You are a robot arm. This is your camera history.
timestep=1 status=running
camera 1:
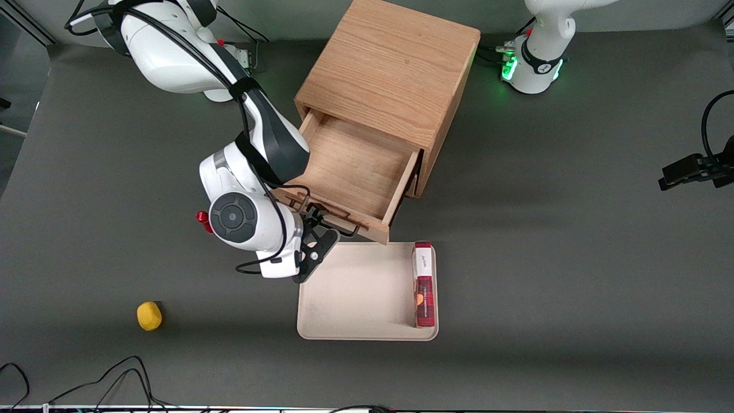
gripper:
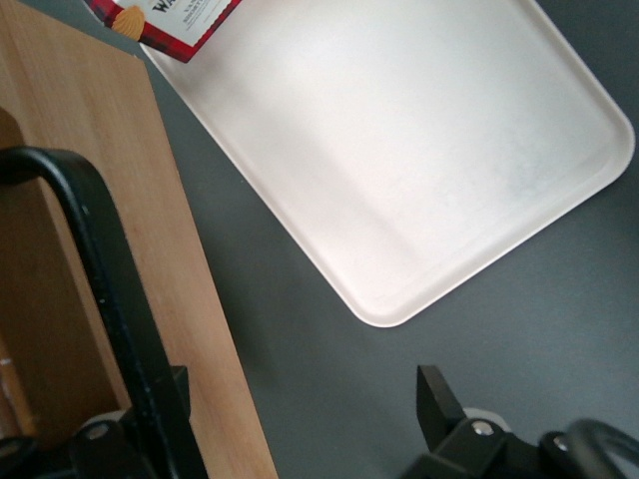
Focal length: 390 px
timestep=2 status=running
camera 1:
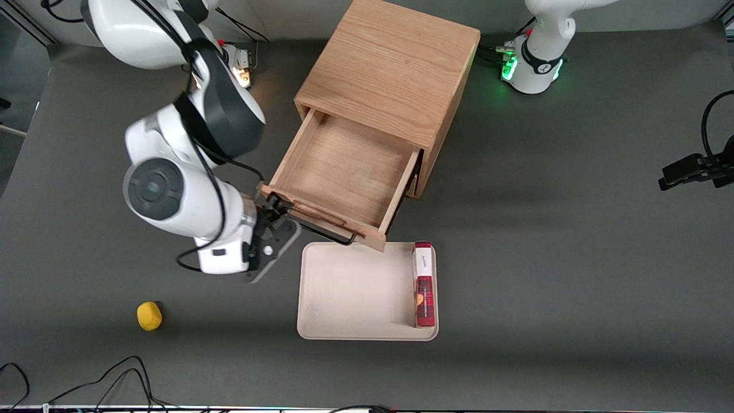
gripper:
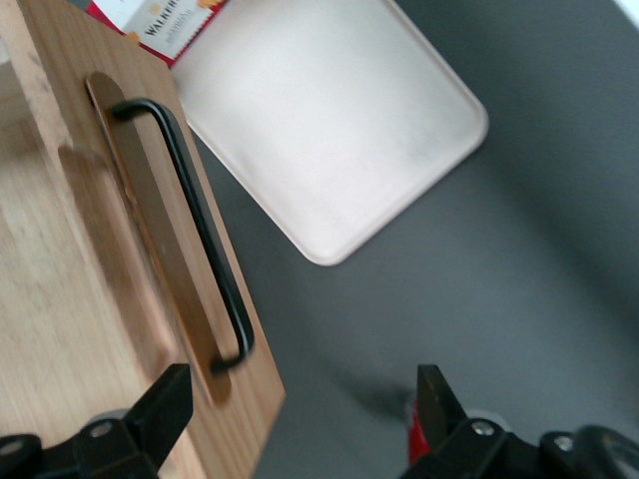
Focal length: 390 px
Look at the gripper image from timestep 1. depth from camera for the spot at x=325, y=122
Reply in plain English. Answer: Looks like 34.4cm.
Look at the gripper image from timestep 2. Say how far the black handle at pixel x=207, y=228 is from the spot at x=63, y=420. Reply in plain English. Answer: 24.4cm or so.
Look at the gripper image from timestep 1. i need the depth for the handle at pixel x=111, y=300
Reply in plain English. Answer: The camera is 9.7cm from the handle at pixel x=111, y=300.
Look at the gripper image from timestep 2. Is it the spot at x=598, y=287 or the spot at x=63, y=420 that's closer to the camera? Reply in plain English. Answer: The spot at x=63, y=420, by the look of it.
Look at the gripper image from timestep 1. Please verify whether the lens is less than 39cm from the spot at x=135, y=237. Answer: yes
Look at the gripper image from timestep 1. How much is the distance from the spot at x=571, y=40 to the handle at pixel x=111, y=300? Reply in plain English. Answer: ~35.6cm
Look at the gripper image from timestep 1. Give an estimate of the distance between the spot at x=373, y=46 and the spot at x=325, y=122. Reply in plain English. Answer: Straight line: 7.4cm.
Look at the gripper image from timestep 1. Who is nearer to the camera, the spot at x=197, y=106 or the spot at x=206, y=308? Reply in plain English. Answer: The spot at x=206, y=308, it seems.
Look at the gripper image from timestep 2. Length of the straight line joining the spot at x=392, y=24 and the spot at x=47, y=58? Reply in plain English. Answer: Roughly 36.5cm.
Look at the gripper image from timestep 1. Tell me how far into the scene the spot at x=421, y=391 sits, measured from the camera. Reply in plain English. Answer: 13.1cm.
